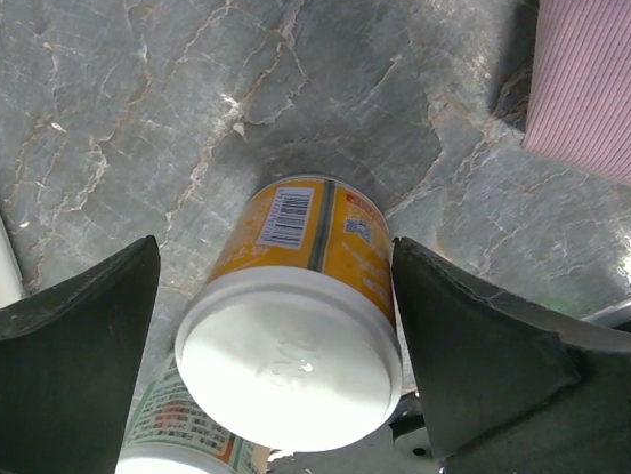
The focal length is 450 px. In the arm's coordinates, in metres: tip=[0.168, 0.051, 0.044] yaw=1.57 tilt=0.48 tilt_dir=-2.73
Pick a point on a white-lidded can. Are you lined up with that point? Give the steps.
White-lidded can: pixel (288, 351)
Where the gripper would land: (273, 253)
Offset right in the image ≈ 0.012 m
Offset up in the image ≈ -0.007 m
Image right, in the arm's axes = (cos(yaw), sin(yaw)) = (cos(1.57), sin(1.57)) = (0.001, 1.000)
Image up, in the arm's axes = (-sin(yaw), cos(yaw)) = (-1.000, 0.001)
Move = offset right × image right + offset up × image up = 0.012 × (0.001, 1.000) + (-0.007) × (-1.000, 0.001) = (0.007, 0.012) m
New position = tip + move = (0.168, 0.051) + (0.007, 0.012) = (0.175, 0.063) m
Length of the move = √(0.007² + 0.012²) = 0.014 m
Lined up (within 0.02 m)? 0.014 < 0.02, so yes
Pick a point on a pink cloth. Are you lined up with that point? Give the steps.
Pink cloth: pixel (588, 90)
Where the gripper would land: (273, 253)
Offset right in the image ≈ 0.085 m
Offset up in the image ≈ 0.056 m
Image right, in the arm's axes = (cos(yaw), sin(yaw)) = (cos(1.57), sin(1.57)) = (0.001, 1.000)
Image up, in the arm's axes = (-sin(yaw), cos(yaw)) = (-1.000, 0.001)
Move = offset right × image right + offset up × image up = 0.085 × (0.001, 1.000) + 0.056 × (-1.000, 0.001) = (-0.056, 0.085) m
New position = tip + move = (0.168, 0.051) + (-0.056, 0.085) = (0.112, 0.136) m
Length of the move = √((-0.056)² + 0.085²) = 0.102 m
Lined up (within 0.02 m)? 0.102 ≥ 0.02, so no
